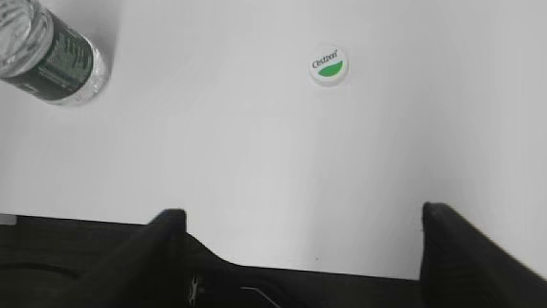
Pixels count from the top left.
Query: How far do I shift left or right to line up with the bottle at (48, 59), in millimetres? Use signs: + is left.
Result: 164
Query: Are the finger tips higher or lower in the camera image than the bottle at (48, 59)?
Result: lower
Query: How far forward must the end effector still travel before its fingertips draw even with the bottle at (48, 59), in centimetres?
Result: 21.2
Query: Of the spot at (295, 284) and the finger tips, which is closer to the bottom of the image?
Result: the spot at (295, 284)
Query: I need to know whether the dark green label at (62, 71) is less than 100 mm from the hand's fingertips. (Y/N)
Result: N
